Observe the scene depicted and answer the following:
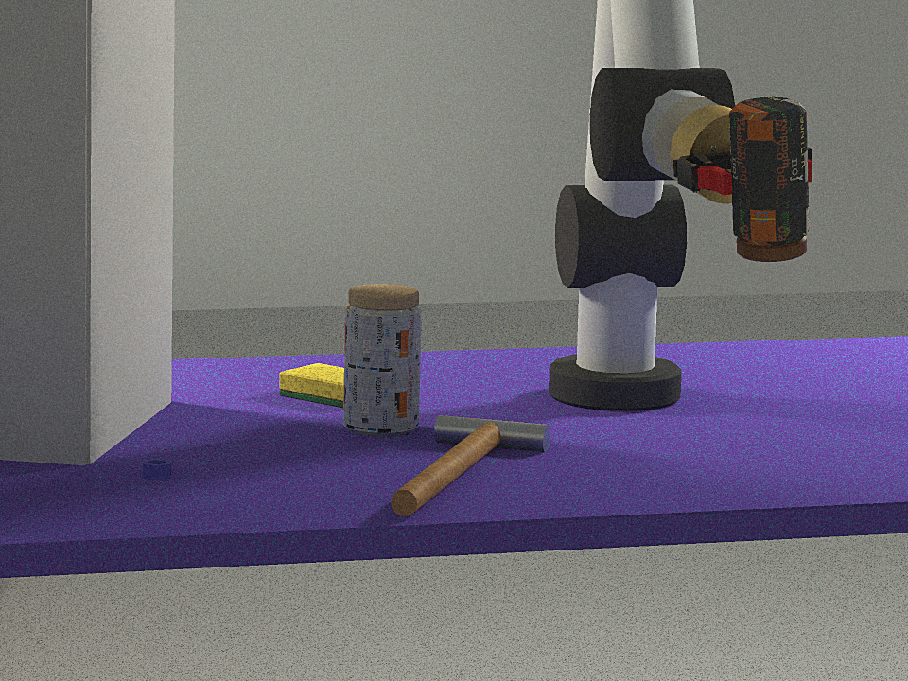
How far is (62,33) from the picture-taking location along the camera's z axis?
9.776 feet

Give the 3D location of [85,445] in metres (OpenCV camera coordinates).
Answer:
(-0.348, 0.099, 3.054)

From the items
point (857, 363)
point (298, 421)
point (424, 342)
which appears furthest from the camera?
point (424, 342)

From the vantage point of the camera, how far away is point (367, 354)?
318.3cm

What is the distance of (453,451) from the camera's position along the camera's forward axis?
3.039 meters

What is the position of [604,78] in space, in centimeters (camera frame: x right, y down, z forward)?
(14.2, -24.6, 304.8)

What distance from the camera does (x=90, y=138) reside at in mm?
2999

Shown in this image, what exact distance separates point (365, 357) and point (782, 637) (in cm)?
227.3

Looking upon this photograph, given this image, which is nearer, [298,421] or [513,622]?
[298,421]

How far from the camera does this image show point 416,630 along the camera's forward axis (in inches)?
208.93

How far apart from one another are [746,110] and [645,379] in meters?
0.580

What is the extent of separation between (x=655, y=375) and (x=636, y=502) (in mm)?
412

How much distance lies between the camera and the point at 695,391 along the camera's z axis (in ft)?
11.338

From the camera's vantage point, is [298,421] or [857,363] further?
[857,363]

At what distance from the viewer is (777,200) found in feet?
9.282

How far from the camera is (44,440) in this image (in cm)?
305.8

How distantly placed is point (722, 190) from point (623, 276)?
1.654 feet
